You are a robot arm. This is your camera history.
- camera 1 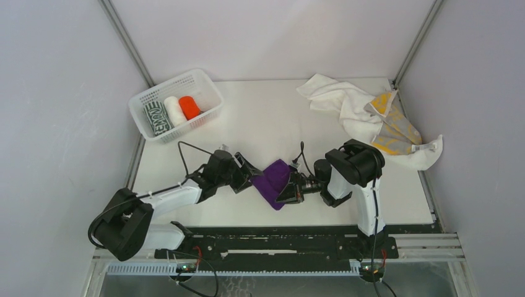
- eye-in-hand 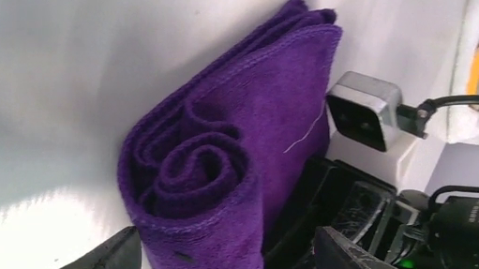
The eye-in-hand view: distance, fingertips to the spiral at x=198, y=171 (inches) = 1.2
